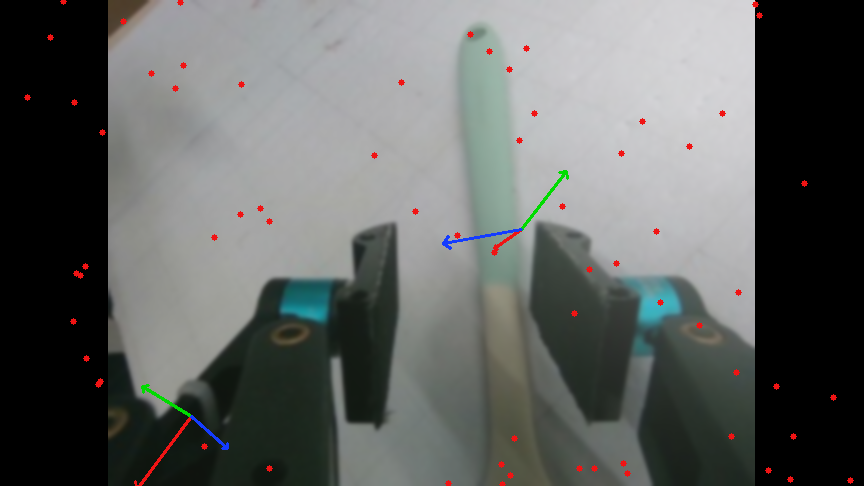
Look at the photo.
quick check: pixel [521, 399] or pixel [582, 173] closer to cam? Pixel [521, 399].
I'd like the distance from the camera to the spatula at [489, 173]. Looks like 5.1 inches.
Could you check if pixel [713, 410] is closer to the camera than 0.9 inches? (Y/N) N
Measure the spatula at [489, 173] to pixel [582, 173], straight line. My estimate is 1.0 inches.
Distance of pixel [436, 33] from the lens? 7.0 inches, roughly.
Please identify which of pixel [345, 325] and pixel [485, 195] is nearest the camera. pixel [345, 325]
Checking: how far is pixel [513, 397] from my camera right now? Its depth is about 3.9 inches.
